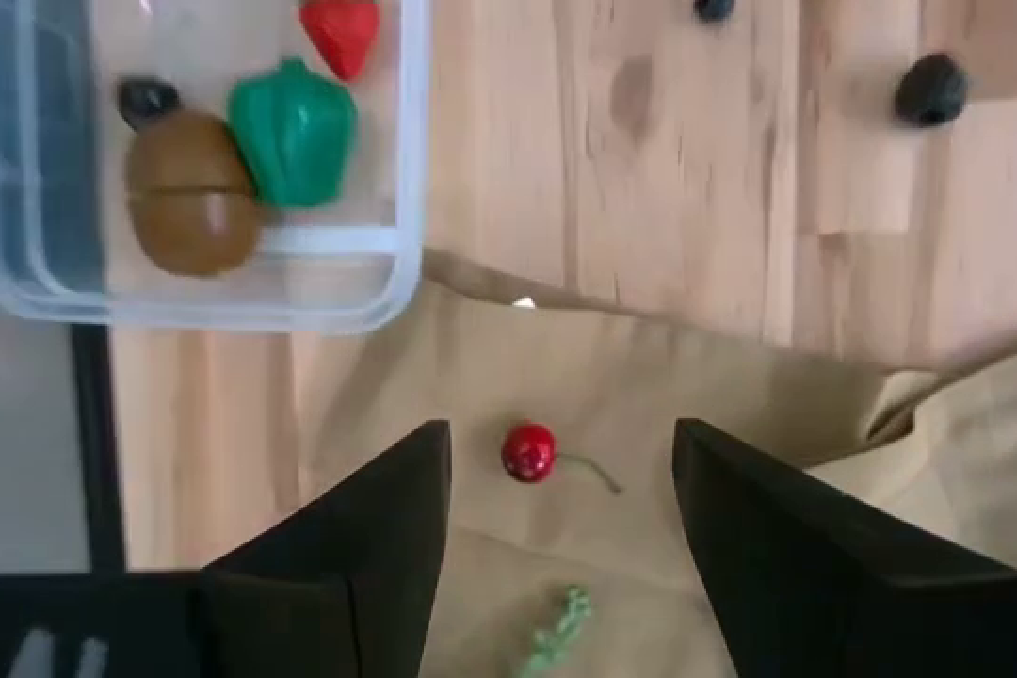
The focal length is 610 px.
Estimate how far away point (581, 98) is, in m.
0.257
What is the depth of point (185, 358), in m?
0.290
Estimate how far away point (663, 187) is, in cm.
25.6
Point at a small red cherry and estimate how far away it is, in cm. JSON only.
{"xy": [530, 452], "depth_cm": 25.5}
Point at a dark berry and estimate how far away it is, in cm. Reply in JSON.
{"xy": [145, 98], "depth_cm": 26.3}
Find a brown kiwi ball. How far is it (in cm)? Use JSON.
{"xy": [193, 204], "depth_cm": 23.9}
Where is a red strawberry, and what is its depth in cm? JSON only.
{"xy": [341, 32], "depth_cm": 24.1}
